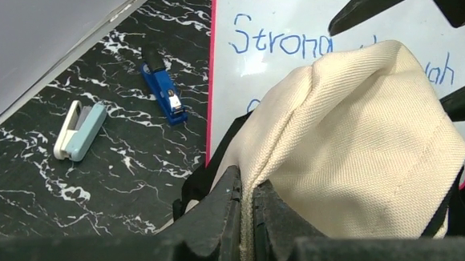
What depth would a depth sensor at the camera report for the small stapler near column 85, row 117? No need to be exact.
roughly 55 centimetres
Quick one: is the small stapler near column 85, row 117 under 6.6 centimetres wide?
yes
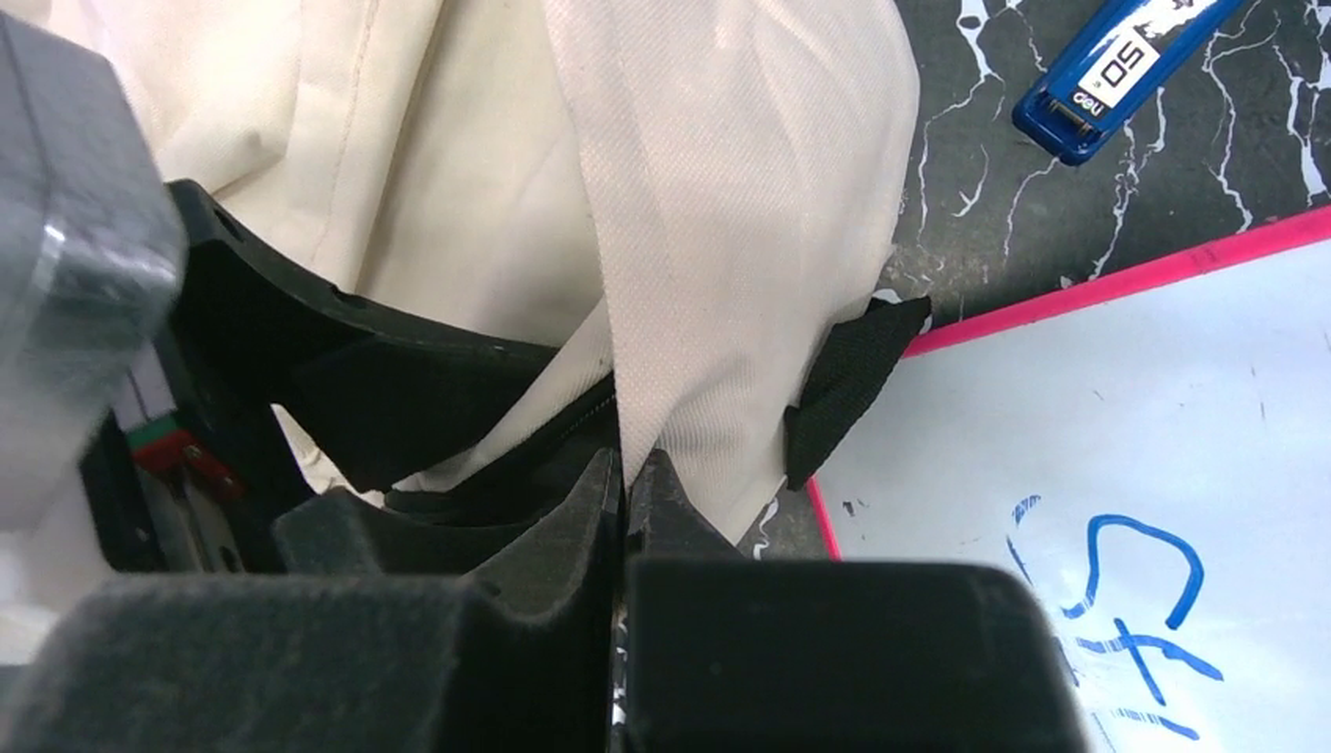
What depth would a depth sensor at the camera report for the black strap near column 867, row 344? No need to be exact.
roughly 18 centimetres
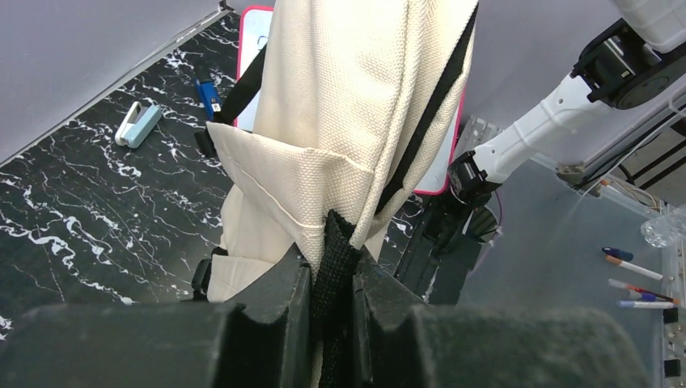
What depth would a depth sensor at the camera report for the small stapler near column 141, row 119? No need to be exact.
roughly 69 centimetres
